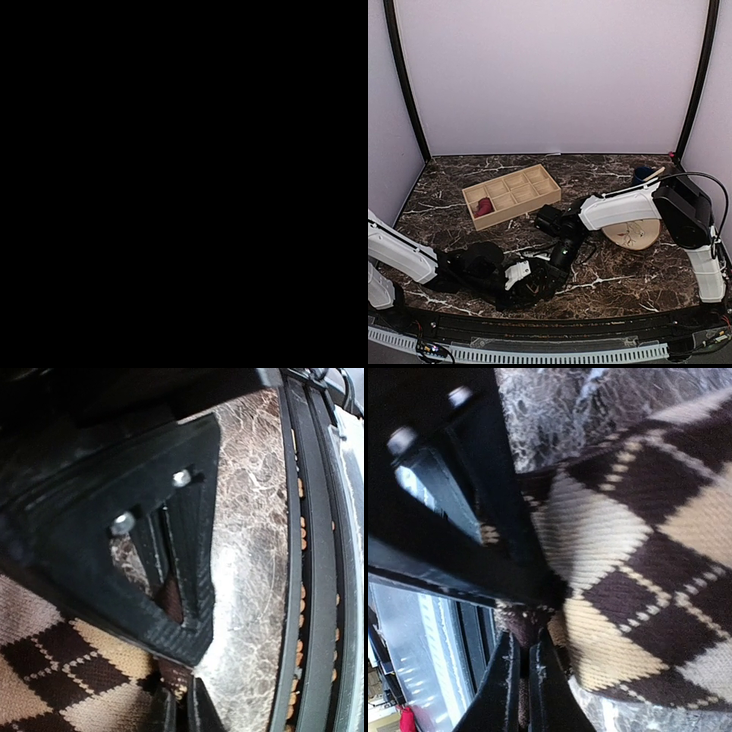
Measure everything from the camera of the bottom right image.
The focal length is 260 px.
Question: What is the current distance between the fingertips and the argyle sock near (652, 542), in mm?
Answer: 49 mm.

